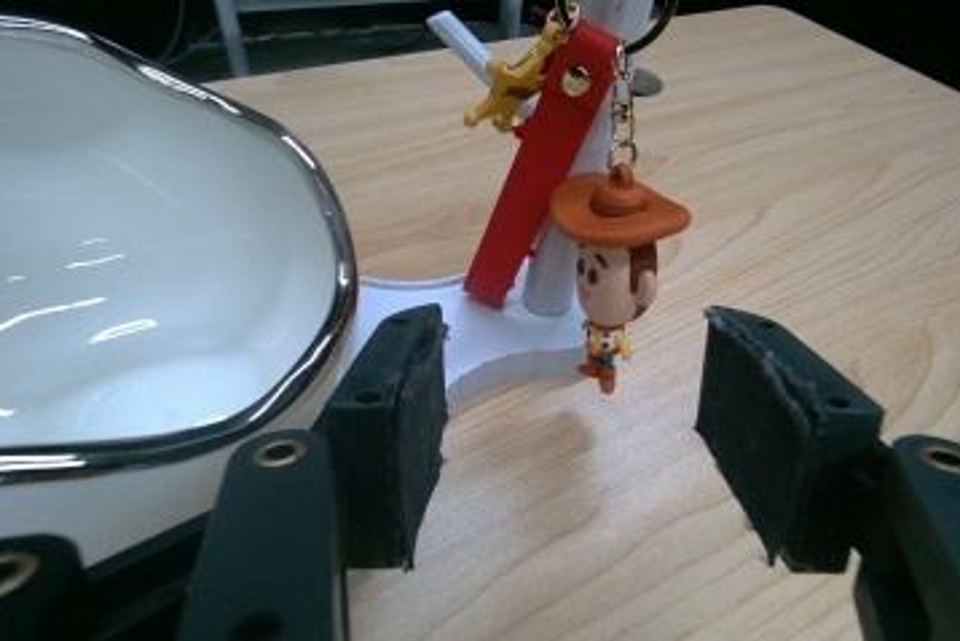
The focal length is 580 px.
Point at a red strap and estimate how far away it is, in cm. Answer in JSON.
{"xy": [553, 132], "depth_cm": 16.8}
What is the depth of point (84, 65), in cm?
15.0
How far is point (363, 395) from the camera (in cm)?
7.6
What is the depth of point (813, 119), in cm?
39.5
